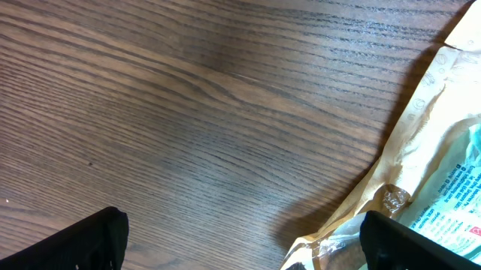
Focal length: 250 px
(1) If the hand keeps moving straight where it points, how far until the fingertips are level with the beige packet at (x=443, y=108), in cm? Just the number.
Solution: 5.0
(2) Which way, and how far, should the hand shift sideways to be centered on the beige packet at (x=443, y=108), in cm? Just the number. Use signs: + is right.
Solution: 10.7
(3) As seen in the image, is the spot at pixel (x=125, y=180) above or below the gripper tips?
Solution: above
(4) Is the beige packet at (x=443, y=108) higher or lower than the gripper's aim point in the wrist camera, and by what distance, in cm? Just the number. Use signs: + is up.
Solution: 2.9
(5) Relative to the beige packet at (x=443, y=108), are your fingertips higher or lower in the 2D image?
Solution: lower
